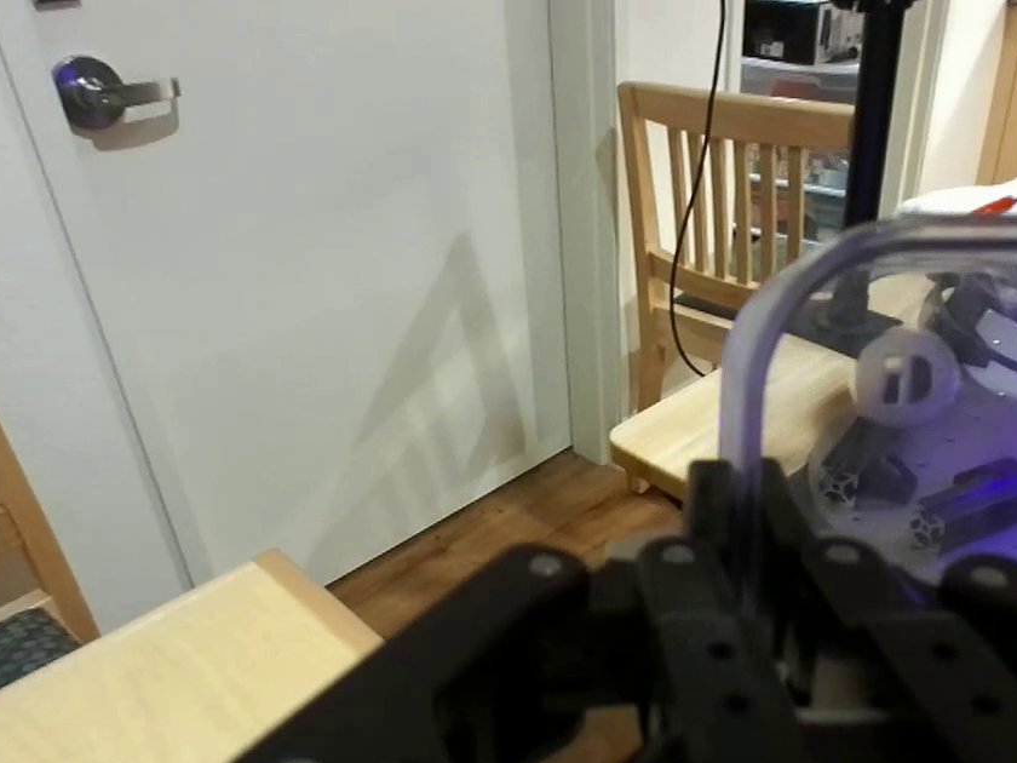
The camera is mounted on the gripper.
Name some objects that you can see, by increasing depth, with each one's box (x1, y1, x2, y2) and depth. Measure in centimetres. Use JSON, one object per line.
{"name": "metal door handle", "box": [53, 56, 180, 131], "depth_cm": 113.2}
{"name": "wooden chair", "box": [619, 82, 852, 411], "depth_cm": 149.2}

